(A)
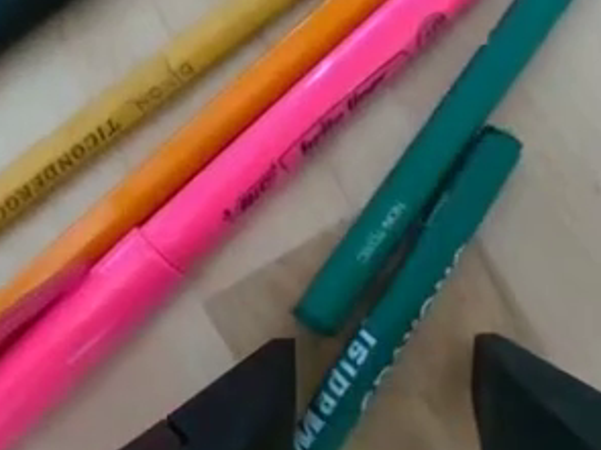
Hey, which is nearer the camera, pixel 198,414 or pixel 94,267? Pixel 198,414
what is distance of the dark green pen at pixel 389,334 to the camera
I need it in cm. 10.5 centimeters
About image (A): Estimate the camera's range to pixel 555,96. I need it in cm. 11.2 centimeters
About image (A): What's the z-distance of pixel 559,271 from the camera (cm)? 10.9 centimeters
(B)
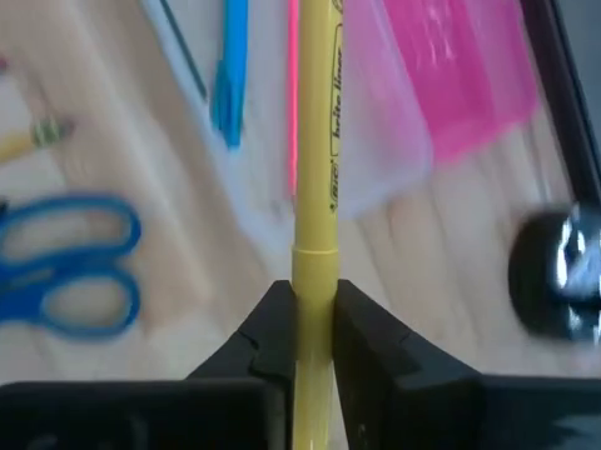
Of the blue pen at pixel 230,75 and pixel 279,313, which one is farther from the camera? The blue pen at pixel 230,75
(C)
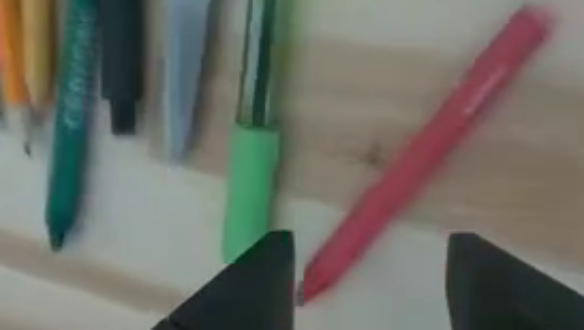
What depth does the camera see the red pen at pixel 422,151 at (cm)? 15.3 centimeters
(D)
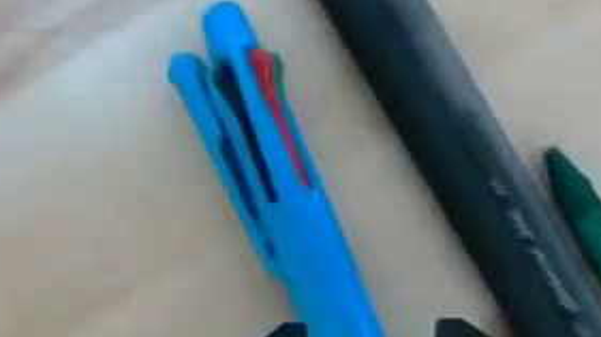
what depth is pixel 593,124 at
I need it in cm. 14.6 centimeters
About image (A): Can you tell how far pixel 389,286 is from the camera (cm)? 10.7 centimeters
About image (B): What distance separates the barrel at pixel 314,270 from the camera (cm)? 9.1 centimeters
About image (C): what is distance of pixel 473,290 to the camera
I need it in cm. 9.1 centimeters
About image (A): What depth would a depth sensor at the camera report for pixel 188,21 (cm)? 11.9 centimeters
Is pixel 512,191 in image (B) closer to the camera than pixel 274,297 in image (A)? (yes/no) No
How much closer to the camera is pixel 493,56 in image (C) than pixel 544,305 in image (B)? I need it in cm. 21.4 centimeters
